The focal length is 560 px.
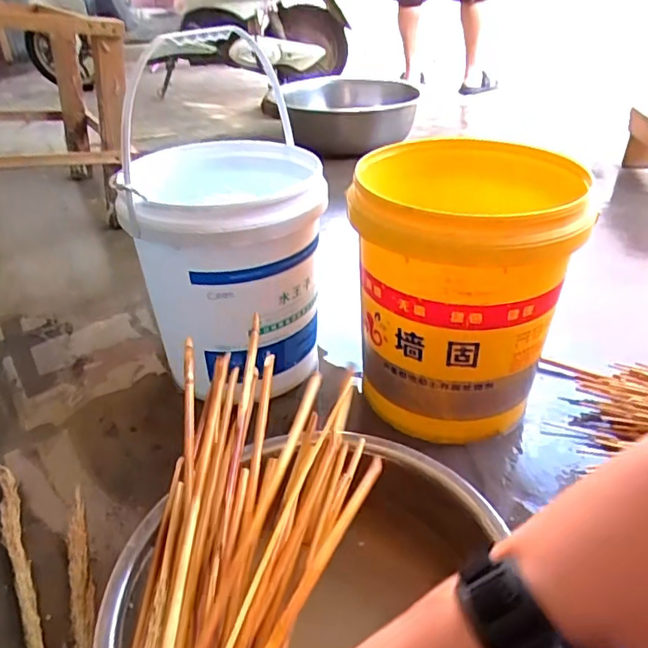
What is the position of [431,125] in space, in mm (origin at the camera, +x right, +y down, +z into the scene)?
(400, -740, 2079)

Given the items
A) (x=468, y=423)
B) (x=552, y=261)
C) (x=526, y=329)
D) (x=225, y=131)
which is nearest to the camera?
(x=552, y=261)

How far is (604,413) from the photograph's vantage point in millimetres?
825

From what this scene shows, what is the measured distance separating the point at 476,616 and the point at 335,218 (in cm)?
121.0

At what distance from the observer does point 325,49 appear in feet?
7.535

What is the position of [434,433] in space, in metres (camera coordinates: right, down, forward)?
(0.157, 0.156, 0.793)

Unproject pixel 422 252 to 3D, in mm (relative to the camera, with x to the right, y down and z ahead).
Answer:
(111, -80, 627)

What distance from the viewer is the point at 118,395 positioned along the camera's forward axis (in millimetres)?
908

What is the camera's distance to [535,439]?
81.6 centimetres

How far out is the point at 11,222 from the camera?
1.518 metres

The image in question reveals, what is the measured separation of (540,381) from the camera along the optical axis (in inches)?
36.03

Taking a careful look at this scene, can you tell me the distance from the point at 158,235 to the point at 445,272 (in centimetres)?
35.8

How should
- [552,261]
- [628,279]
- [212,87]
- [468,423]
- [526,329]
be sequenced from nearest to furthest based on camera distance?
[552,261] → [526,329] → [468,423] → [628,279] → [212,87]

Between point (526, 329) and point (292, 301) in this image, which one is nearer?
point (526, 329)

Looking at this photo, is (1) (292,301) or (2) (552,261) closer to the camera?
(2) (552,261)

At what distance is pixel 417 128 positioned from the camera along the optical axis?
2008 millimetres

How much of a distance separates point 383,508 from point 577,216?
39.3 centimetres

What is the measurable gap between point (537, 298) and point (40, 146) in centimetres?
193.1

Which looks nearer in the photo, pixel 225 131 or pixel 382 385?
pixel 382 385

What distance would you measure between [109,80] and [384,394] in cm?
105.5

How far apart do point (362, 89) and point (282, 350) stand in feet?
5.071

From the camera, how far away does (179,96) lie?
8.643ft

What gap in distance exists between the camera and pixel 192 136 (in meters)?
2.048
